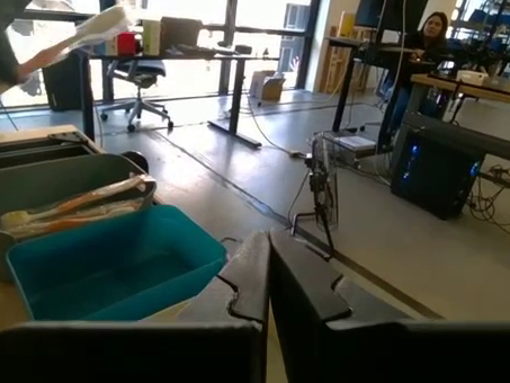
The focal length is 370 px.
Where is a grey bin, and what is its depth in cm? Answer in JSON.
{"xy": [21, 187], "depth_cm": 46.5}
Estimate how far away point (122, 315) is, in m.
0.29
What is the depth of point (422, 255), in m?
2.05
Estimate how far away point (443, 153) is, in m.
2.42
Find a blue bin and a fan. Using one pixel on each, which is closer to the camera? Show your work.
Blue bin: at (112, 269), depth ≈ 42.4 cm
Fan: at (319, 162), depth ≈ 193.2 cm
Compare the depths: 42.4 < 193.2
Closer to the camera: blue bin
